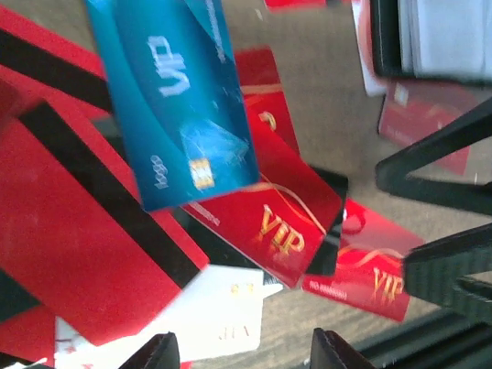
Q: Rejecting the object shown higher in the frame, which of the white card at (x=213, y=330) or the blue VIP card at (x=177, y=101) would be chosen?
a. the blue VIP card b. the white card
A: b. the white card
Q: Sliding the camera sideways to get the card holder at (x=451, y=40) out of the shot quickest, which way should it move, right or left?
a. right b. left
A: b. left
